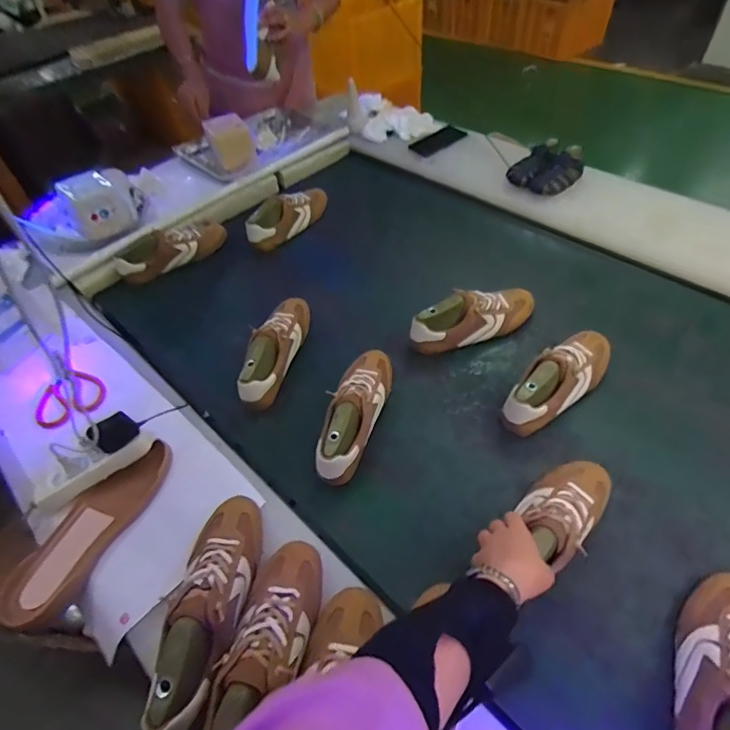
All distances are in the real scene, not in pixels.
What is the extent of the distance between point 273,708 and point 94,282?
105.3cm

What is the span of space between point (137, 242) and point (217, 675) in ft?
3.000

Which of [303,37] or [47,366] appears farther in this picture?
[303,37]

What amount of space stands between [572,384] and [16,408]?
37.34 inches

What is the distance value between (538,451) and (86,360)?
0.915 m

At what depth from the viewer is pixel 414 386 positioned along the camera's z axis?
818mm

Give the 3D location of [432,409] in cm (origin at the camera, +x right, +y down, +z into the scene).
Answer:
(11.4, 7.5, 77.3)

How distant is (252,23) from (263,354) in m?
0.962

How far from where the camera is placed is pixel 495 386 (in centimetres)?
80.1

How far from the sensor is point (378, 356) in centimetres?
83.8

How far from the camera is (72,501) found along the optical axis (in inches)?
26.50

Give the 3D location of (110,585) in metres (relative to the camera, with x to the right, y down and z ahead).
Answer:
(-0.349, 0.302, 0.628)

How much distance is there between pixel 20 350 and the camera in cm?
92.2

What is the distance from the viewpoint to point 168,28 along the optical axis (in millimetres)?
1280

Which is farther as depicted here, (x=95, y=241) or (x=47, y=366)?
(x=95, y=241)

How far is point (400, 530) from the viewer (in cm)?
65.7

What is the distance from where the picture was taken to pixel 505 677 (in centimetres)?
43.1

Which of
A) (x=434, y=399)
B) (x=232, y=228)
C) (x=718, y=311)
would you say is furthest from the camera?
(x=232, y=228)

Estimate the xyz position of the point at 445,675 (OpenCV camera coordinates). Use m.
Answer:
(0.062, 0.239, 0.352)

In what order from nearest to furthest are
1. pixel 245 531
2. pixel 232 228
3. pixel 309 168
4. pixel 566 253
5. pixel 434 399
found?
pixel 245 531, pixel 434 399, pixel 566 253, pixel 232 228, pixel 309 168

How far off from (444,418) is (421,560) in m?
0.230

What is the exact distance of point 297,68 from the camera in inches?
57.50

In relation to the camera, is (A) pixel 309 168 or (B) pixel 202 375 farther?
(A) pixel 309 168
